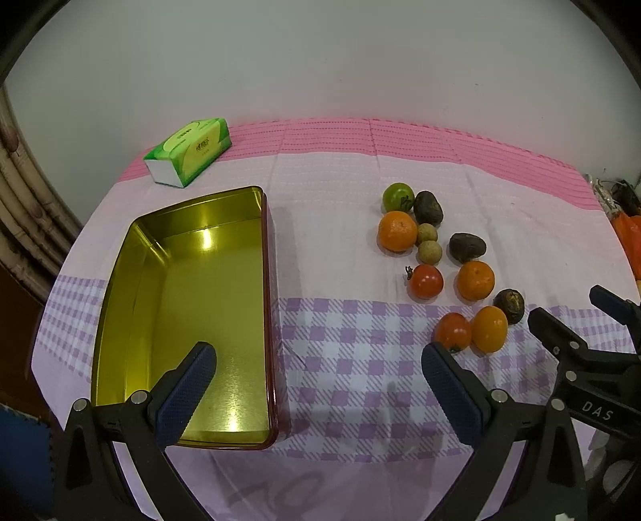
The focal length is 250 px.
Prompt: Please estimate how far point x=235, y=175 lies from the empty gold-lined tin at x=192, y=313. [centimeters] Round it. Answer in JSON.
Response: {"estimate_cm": 22}

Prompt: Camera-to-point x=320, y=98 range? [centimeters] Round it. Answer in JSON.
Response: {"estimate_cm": 40}

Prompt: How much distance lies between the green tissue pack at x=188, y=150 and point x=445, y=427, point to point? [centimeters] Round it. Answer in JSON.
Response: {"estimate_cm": 47}

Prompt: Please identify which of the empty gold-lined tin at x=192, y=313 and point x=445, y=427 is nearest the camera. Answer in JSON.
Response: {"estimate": "point x=445, y=427"}

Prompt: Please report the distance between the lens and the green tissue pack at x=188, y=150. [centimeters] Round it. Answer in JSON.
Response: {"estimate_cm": 31}

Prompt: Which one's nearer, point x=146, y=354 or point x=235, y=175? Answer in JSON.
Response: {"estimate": "point x=146, y=354"}

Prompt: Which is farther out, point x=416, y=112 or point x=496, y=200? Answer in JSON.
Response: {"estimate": "point x=416, y=112"}

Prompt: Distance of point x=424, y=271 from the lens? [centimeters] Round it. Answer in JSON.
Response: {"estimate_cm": 20}

